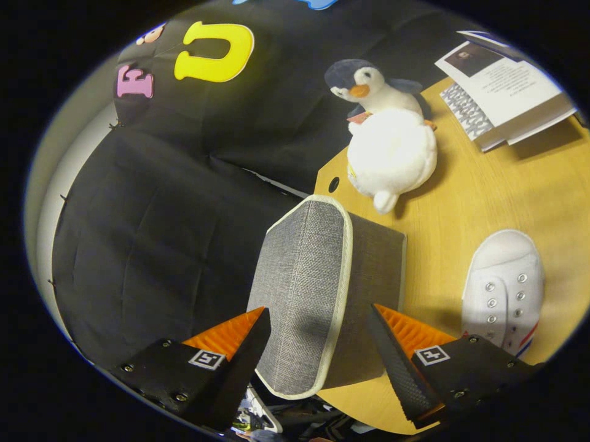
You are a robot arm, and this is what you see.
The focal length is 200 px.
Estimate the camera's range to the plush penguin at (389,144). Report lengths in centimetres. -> 27.7
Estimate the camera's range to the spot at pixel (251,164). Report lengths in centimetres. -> 99.2
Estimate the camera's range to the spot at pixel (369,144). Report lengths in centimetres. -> 28.9
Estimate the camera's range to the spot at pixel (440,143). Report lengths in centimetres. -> 30.6
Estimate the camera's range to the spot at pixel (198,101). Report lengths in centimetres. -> 60.6
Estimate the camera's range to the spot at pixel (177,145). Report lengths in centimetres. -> 91.7
